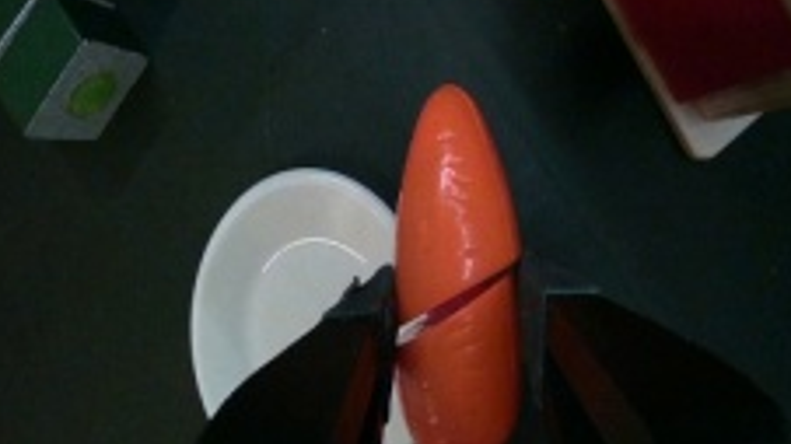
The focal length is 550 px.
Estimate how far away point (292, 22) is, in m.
0.284
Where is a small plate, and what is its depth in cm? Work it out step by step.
Pixel: (285, 253)
Opposite edges: (193, 333), (364, 189)
Span in the image = √((364 - 193)² + (333 - 189)²) = 224 px
Real span ≈ 10.4 cm
Distance from the camera = focal length · real span / span in the image = 550 · 10.4 / 224 = 25.5 cm
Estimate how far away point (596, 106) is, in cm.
26.0
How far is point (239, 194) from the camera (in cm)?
29.1
